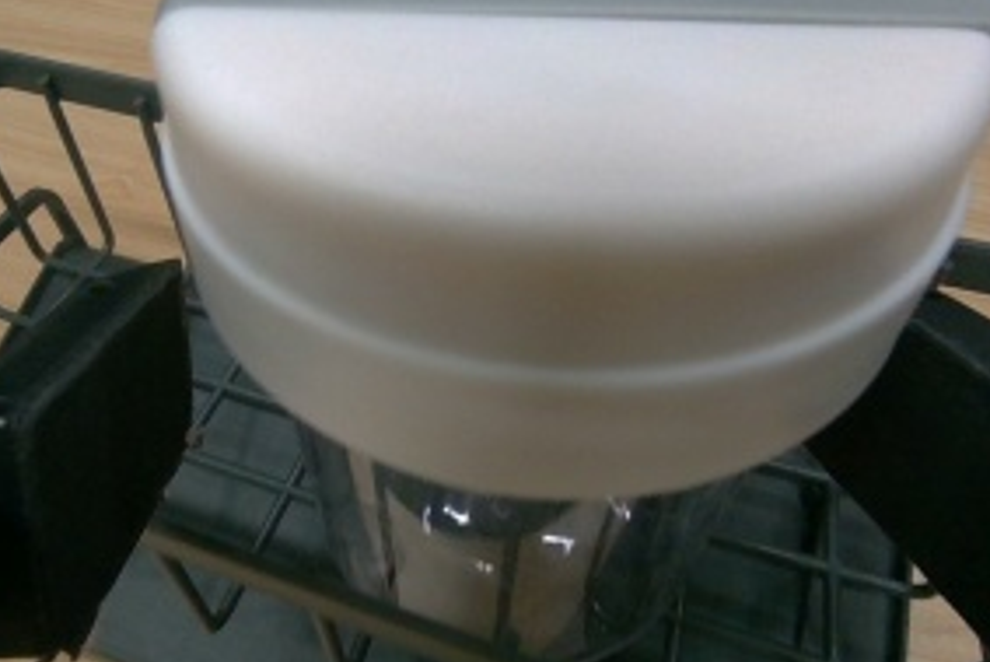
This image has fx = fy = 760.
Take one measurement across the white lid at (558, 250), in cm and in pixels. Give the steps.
True size ≈ 4.0 cm
Endpoints: (528, 497), (587, 17)
Size in pixels = √((587 − 528)² + (497 − 17)²) = 484 px
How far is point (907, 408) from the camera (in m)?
0.075
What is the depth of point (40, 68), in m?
0.177
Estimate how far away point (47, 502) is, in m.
0.063
